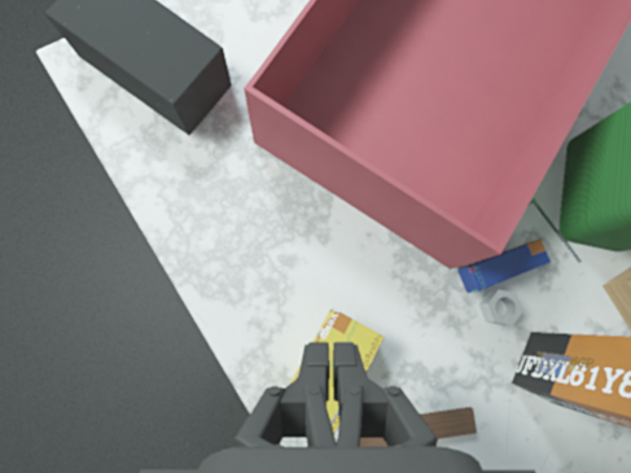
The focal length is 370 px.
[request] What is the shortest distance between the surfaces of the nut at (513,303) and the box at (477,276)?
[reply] 5 mm
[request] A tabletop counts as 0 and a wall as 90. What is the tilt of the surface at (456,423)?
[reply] 0°
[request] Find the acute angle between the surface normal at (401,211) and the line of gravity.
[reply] 90°
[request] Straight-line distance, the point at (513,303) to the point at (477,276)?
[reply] 39 mm
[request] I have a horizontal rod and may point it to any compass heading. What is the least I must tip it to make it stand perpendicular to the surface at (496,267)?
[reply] 90°
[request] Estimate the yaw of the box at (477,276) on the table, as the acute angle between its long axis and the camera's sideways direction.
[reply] 21°
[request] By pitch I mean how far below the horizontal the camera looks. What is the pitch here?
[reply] 76°
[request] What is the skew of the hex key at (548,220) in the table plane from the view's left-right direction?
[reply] 54°
